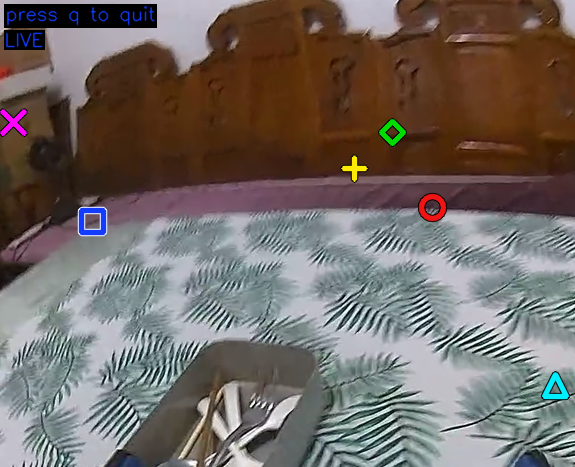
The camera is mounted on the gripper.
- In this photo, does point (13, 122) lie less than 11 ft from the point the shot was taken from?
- Yes.
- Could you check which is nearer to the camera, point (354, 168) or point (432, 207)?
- Point (432, 207).
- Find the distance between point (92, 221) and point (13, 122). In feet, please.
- Approximately 2.4 ft.
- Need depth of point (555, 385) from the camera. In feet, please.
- Approximately 1.2 ft.
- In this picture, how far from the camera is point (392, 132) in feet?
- Approximately 4.6 ft.
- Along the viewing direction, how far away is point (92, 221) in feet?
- Approximately 5.3 ft.
